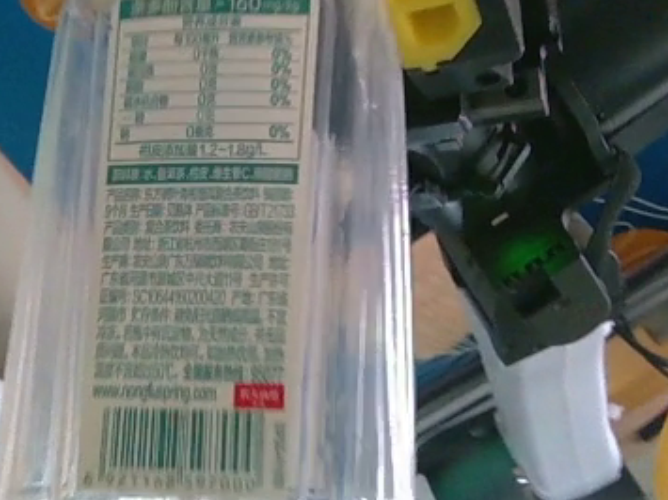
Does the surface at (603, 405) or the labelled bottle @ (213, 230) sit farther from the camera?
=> surface at (603, 405)
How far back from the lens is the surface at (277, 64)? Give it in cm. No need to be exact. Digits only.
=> 11
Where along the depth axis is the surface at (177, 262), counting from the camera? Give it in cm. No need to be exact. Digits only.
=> 10
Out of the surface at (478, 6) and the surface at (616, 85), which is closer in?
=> surface at (478, 6)
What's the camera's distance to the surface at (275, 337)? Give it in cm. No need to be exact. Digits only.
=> 9
